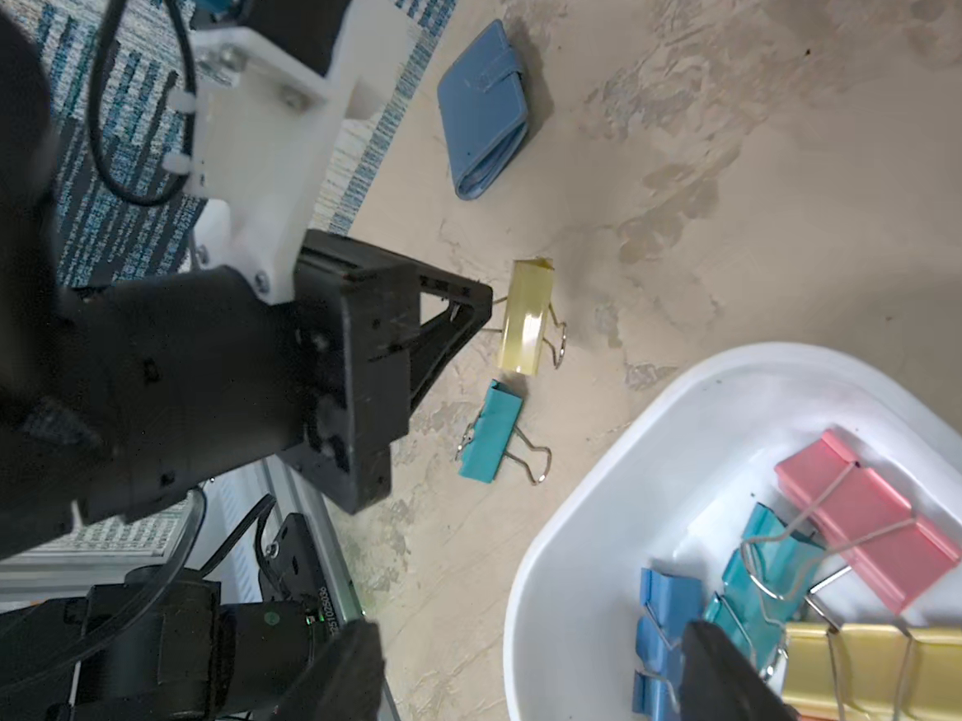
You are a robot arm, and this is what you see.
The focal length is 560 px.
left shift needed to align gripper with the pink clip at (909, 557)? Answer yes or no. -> No
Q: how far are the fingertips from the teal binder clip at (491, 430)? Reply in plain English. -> Around 8.7 inches to the teal binder clip at (491, 430).
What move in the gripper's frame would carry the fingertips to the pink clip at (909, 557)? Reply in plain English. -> The hand-frame displacement from the fingertips to the pink clip at (909, 557) is 4.6 inches right, 1.7 inches down and 2.5 inches forward.
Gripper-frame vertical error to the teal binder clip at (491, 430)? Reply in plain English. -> The gripper's vertical error to the teal binder clip at (491, 430), expressed in its own frame, is 3.7 inches down.
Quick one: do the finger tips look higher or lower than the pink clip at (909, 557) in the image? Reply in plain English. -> In the image, the finger tips appear lower than the pink clip at (909, 557).
